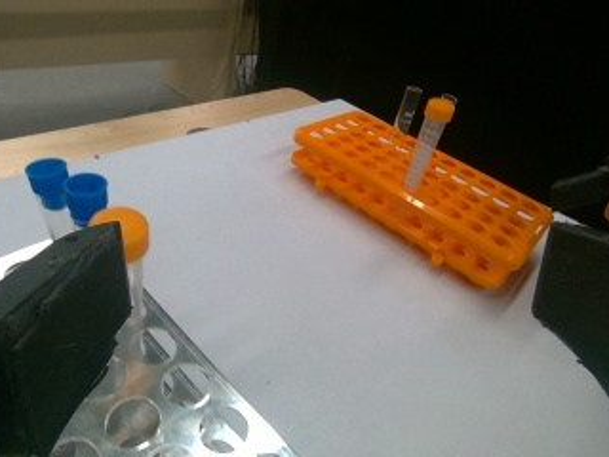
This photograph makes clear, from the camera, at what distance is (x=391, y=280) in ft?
1.155

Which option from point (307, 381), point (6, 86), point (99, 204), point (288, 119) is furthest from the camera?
point (6, 86)

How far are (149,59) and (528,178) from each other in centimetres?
140.1

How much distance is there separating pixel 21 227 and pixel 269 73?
1269 mm

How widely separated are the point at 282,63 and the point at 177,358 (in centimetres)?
141.5

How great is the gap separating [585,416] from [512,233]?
14.5 cm

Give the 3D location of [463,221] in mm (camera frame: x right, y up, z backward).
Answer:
(134, 6, -355)

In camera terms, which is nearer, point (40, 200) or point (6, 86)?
point (40, 200)

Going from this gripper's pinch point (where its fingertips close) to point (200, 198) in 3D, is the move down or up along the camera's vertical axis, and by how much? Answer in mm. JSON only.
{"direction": "up", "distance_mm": 29}

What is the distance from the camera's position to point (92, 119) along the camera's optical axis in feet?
5.735

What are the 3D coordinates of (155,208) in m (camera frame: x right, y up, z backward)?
(-0.131, 0.017, -0.356)

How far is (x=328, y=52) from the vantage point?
1.385 metres

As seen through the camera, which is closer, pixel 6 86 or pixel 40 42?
pixel 40 42

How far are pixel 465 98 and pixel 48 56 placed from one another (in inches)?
52.28

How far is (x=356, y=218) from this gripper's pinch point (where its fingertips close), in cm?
30.4

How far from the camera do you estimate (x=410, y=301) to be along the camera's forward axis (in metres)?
0.337

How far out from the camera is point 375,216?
0.398 metres

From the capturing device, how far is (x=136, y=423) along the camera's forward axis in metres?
0.146

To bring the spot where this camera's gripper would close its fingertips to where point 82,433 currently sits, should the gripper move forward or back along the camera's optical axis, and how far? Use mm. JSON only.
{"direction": "forward", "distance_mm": 28}

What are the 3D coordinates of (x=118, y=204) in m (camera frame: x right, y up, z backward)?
(-0.160, 0.021, -0.349)

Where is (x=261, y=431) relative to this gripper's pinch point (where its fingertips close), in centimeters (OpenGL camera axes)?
(-2.1, -7.5, -4.4)

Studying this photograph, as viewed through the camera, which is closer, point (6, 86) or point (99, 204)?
point (99, 204)

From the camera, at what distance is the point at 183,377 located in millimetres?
165

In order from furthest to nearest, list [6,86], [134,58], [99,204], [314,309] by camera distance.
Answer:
[6,86], [134,58], [314,309], [99,204]

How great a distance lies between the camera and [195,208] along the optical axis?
368 millimetres

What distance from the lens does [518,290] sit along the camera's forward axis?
37.9cm

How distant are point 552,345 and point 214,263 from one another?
0.275 metres
